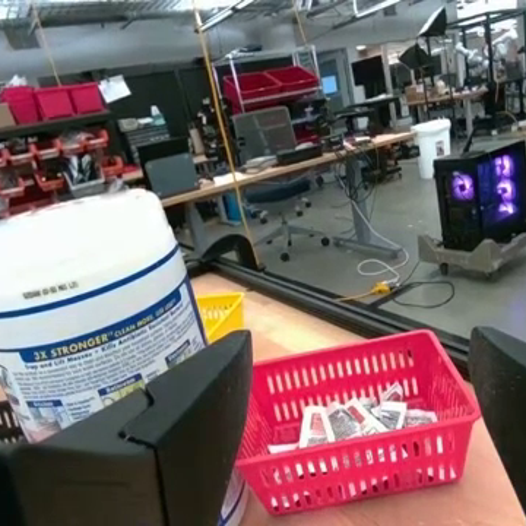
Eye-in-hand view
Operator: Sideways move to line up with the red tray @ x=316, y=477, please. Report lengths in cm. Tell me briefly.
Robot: Something like 0.8 cm left.
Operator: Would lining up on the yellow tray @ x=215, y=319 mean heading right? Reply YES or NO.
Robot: NO
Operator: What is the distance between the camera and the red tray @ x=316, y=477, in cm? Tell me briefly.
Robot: Somewhere near 28.6 cm.
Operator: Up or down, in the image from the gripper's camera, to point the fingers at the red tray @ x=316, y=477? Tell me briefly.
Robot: The answer is down.
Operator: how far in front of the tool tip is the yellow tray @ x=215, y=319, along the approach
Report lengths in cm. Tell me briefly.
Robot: 36.7 cm more.
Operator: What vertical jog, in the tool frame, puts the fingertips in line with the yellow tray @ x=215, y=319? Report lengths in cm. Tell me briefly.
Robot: Shift 18.1 cm down.
